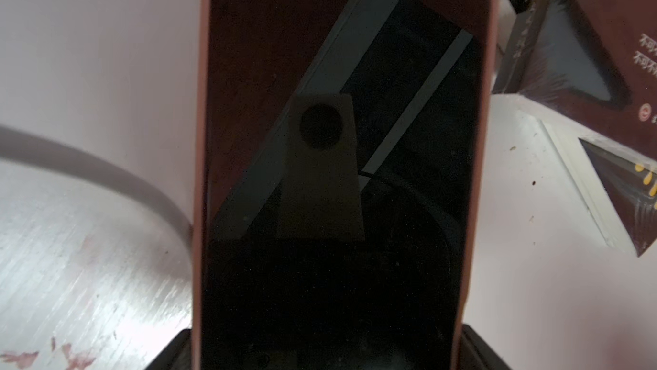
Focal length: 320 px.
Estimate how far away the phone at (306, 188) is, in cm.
8.1
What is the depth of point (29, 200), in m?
0.094
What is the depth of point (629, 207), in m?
0.153
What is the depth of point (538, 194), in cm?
15.3
